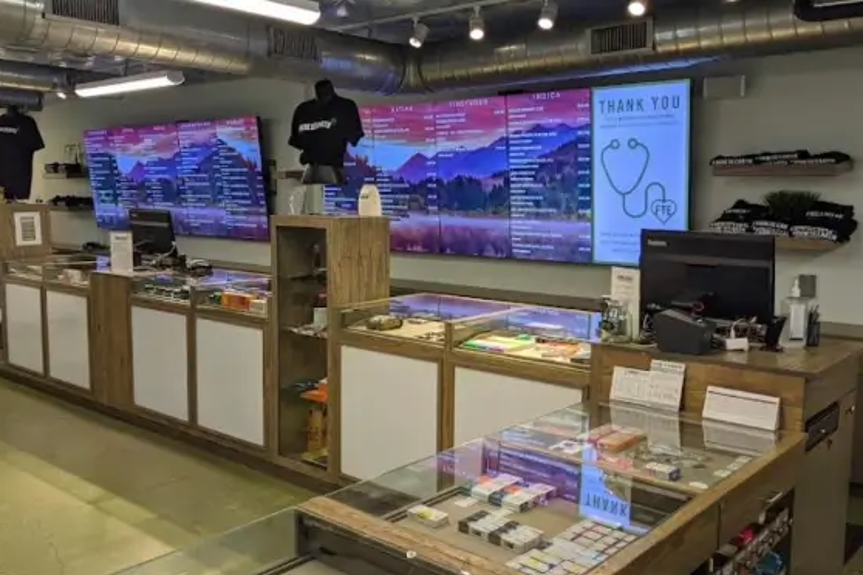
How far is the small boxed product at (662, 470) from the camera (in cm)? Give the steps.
Endpoints: (644, 465), (680, 476)
Real size ≈ 11.1 cm
Size in the image = √((680 - 644)² + (476 - 465)²) = 38 px
Focal length ≈ 830 px
Distance = focal length × real size / size in the image = 830 × 11.1 / 38 = 242.4 cm
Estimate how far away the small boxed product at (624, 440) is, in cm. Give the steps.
Endpoints: (598, 448), (644, 433)
Real size ≈ 16.1 cm
Size in the image = √((644 - 598)² + (448 - 433)²) = 48 px
Distance = focal length × real size / size in the image = 830 × 16.1 / 48 = 278.4 cm
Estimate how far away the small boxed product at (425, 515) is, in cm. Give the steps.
Endpoints: (408, 508), (448, 522)
Real size ≈ 10.9 cm
Size in the image = √((448 - 408)² + (522 - 508)²) = 42 px
Distance = focal length × real size / size in the image = 830 × 10.9 / 42 = 215.4 cm
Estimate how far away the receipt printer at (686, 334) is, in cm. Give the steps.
Endpoints: (652, 331), (714, 331)
Real size ≈ 22.4 cm
Size in the image = 714 - 652 = 62 px
Distance = focal length × real size / size in the image = 830 × 22.4 / 62 = 299.9 cm
